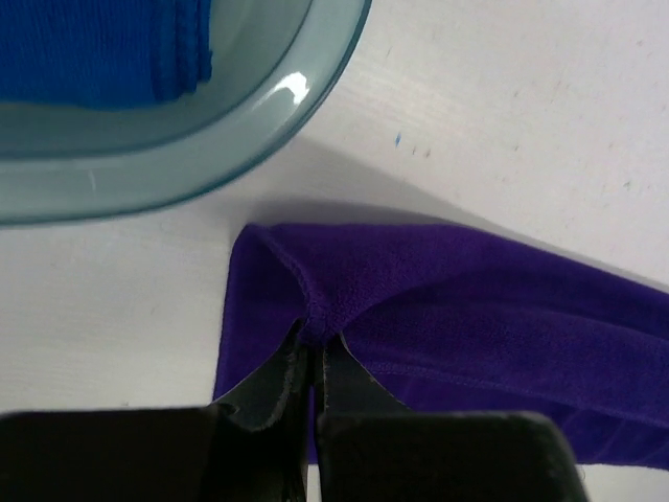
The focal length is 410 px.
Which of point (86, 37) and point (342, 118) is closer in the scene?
point (86, 37)

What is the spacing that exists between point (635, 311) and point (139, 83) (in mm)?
326

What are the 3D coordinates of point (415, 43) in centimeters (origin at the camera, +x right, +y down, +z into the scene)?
(3.4, -9.6, 18.4)

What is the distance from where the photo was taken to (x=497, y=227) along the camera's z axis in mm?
236

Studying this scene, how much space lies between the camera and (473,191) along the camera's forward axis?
8.77 inches

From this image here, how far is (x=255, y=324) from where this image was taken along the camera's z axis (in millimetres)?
205

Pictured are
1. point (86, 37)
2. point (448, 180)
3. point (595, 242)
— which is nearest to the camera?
point (86, 37)

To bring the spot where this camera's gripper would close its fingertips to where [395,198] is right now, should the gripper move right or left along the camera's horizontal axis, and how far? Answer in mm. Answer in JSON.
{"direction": "right", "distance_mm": 36}

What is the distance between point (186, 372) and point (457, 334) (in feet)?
0.498

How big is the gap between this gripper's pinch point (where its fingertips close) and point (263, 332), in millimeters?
69

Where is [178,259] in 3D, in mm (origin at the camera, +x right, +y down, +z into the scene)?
(-78, 3, 195)

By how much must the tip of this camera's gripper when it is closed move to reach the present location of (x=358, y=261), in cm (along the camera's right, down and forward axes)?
(1.6, -2.1, 3.6)

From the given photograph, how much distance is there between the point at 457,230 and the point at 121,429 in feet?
0.683

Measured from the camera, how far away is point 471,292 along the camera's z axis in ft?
0.776

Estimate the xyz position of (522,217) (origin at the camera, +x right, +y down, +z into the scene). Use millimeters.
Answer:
(106, -22, 238)

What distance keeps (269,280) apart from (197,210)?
0.155ft

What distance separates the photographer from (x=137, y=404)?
22.0cm

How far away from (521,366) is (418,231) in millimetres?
114

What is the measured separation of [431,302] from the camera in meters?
0.227

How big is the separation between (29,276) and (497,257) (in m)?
0.237

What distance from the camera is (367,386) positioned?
0.085 metres

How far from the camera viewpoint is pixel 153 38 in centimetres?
10.3

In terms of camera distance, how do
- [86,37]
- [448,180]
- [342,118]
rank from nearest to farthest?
[86,37], [342,118], [448,180]

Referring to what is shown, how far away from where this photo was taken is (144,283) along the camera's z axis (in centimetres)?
19.5

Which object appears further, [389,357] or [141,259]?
[389,357]

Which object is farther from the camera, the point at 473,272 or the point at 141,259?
the point at 473,272

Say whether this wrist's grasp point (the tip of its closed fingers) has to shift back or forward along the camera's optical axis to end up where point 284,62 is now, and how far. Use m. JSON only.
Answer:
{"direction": "back", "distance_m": 0.040}
